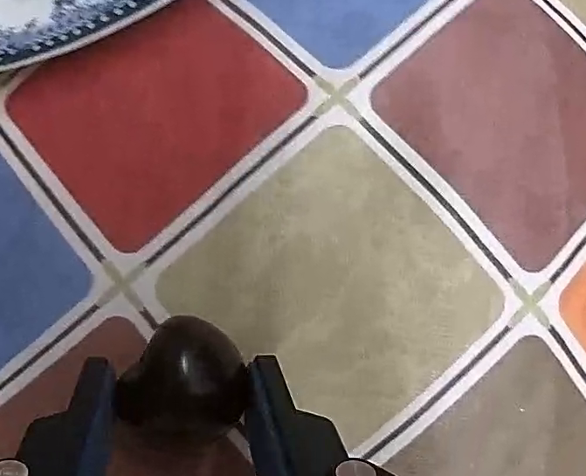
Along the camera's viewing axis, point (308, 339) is 13.3 cm out.
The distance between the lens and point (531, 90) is 14.2 cm.
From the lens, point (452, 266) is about 13.5 cm away.
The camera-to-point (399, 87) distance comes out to 14.2 cm.
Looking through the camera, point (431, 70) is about 14.3 cm away.
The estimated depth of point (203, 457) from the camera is 12.8 cm.
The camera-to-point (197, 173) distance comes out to 13.9 cm.
